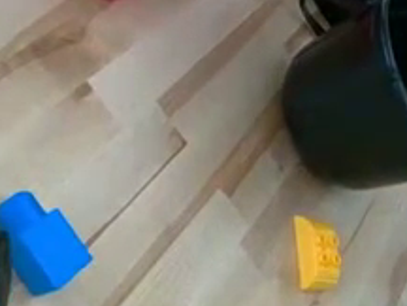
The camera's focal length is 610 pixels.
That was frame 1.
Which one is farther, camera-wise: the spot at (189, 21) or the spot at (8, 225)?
The spot at (189, 21)

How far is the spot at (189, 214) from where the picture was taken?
Approx. 46.7 centimeters

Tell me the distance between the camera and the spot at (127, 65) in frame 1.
Approx. 46.9 centimeters

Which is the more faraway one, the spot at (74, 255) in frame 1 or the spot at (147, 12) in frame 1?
The spot at (147, 12) in frame 1

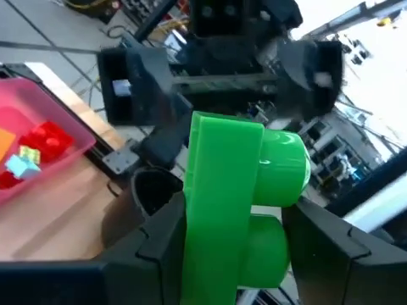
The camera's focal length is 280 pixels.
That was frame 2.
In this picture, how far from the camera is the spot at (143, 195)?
Approx. 54.1 centimeters

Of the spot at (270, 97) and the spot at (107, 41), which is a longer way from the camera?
The spot at (107, 41)

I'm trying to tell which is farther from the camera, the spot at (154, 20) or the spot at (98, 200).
The spot at (154, 20)

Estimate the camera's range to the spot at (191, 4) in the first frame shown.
Approx. 53.9 centimeters

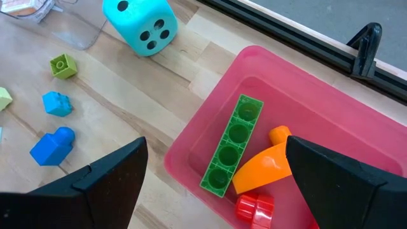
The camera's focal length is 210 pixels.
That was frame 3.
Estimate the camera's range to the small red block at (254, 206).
Approx. 21.6 centimeters

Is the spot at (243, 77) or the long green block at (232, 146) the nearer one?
The long green block at (232, 146)

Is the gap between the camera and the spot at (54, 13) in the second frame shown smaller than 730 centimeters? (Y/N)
Y

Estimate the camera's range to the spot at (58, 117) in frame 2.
Approx. 58.7 centimeters

